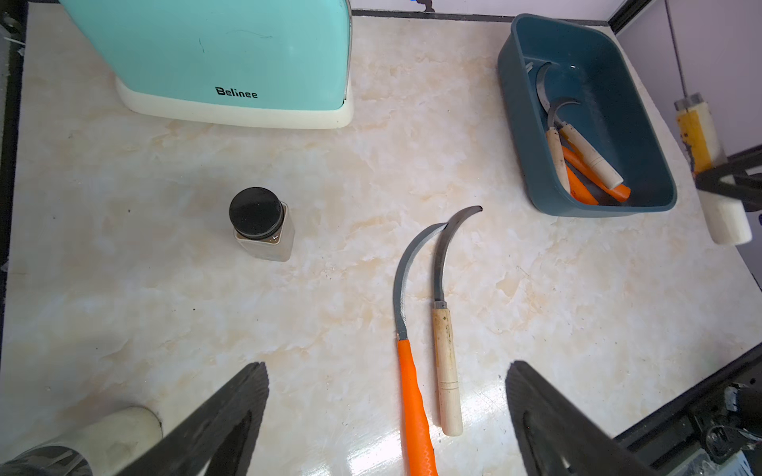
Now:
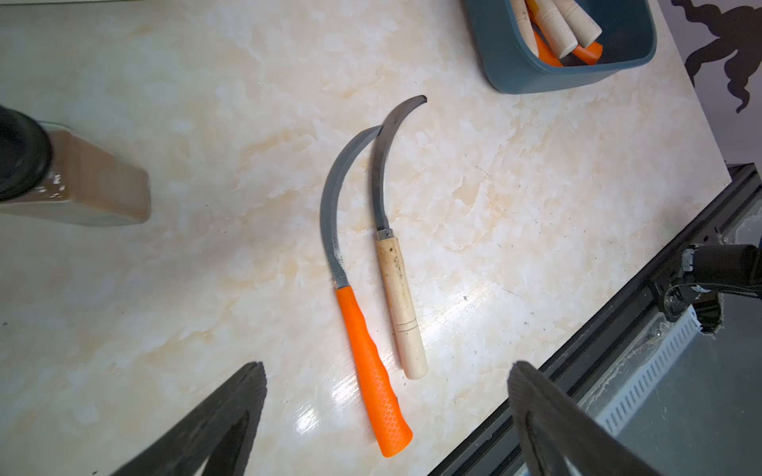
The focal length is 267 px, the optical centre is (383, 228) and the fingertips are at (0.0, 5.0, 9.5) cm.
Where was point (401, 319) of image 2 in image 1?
[445, 378]
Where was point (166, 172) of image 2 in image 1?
[304, 231]
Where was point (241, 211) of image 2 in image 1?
[343, 266]
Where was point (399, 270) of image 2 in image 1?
[449, 336]
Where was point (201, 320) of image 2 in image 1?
[302, 339]
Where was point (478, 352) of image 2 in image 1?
[507, 432]
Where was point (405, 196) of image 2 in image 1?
[458, 279]
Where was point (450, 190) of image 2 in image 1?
[494, 281]
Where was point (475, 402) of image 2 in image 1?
out of view
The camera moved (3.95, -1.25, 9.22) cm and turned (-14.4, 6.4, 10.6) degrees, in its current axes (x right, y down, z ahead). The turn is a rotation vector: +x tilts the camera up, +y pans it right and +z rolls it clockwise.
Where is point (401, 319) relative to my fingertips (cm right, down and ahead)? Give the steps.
In image 1: (445, 378)
Lens distortion: small, but non-square pixels can throw off triangulation
Estimated depth ≈ 24.8 cm
Right of the camera ≈ 1.6 cm
Down from the camera ≈ 7.9 cm
From the fingertips = (right, down, depth) - fingertips = (1.6, 7.9, 24.8) - (0.0, 5.0, 9.5) = (1.6, 2.9, 15.3) cm
Between the fingers? no
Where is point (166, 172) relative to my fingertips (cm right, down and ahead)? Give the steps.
In image 1: (304, 231)
Lens distortion: small
Without the rotation = (304, 231) rotated by (14.4, -6.4, -10.6) degrees = (264, 180)
Shift in x = 264 - 166 = 98 px
Pixels from centre = 264 - 383 = -119 px
Depth = (focal length × move right - pixels from centre × move ahead) / shift = (267 × 3.95 - (-119) × 9.22) / 98 = (1054.65 - (-1097.18)) / 98 = 2151.83 / 98 = 22.0 cm
Right of the camera ≈ -18.0 cm
Down from the camera ≈ -4.3 cm
From the fingertips = (right, down, depth) - fingertips = (-18.0, -4.3, 22.0) - (0.0, 5.0, 9.5) = (-18.0, -9.3, 12.5) cm
Between the fingers? no
